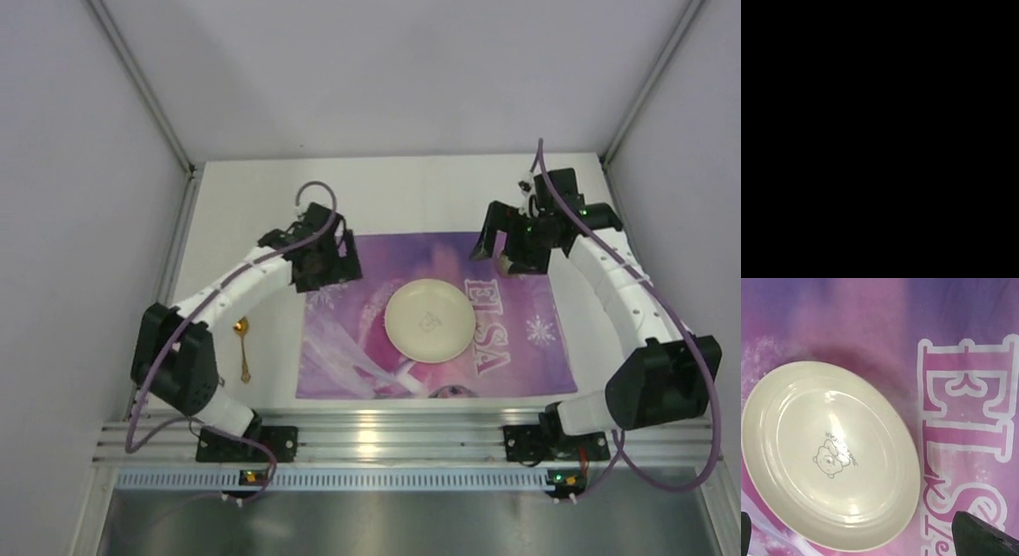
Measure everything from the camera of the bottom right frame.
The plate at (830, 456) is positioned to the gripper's left.
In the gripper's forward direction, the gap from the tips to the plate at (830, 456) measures 153 millimeters.
